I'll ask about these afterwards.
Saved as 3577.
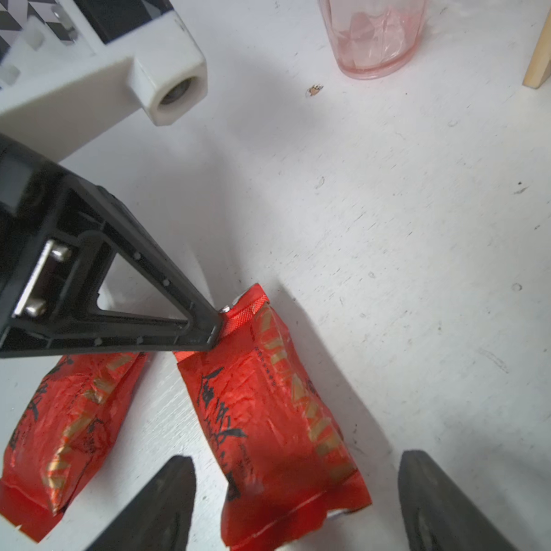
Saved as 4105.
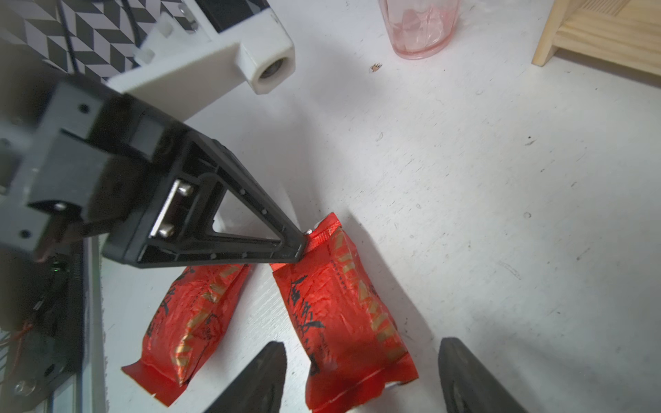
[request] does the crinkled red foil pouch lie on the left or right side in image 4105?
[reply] left
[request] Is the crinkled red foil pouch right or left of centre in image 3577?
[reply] left
